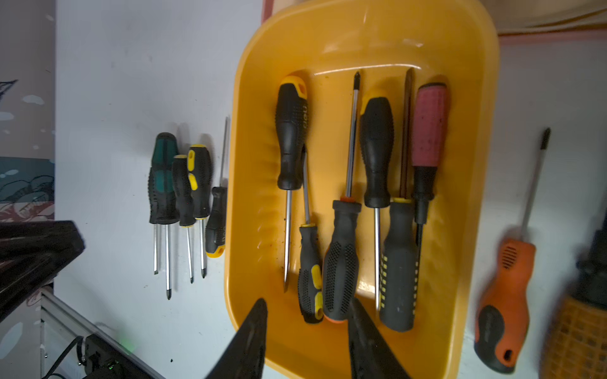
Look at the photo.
left-right and up-down from the gripper axis to the black screwdriver @ (376, 117)	right by 5.4 cm, up by 6.0 cm
side shift to align with the black-handled screwdriver @ (310, 277)	right by 0.5 cm
depth to the black screwdriver @ (376, 117)	16.3 cm
